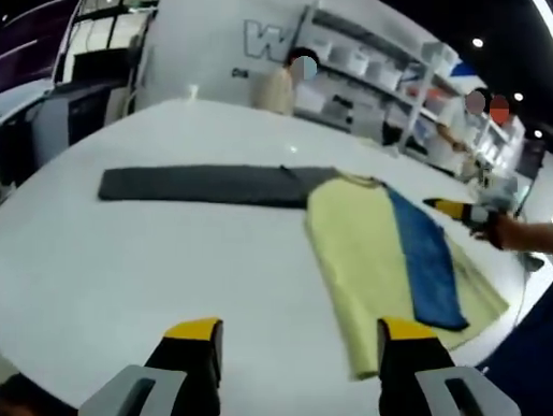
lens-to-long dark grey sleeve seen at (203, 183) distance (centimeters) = 32.7
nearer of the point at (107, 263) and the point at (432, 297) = point at (107, 263)
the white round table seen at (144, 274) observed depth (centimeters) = 17.4
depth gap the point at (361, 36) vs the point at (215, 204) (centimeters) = 170.2
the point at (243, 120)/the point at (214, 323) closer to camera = point at (214, 323)
